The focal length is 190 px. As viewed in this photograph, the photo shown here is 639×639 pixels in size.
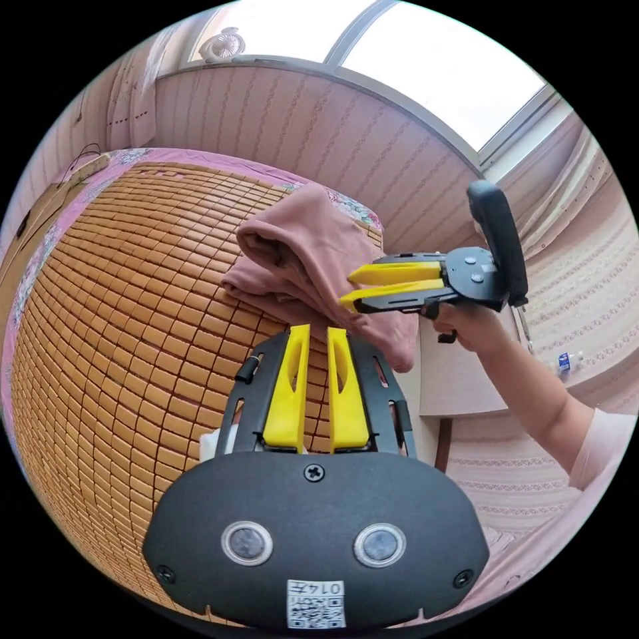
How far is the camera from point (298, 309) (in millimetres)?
265

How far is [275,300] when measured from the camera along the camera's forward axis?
0.258 metres

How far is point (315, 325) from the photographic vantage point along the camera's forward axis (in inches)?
10.47
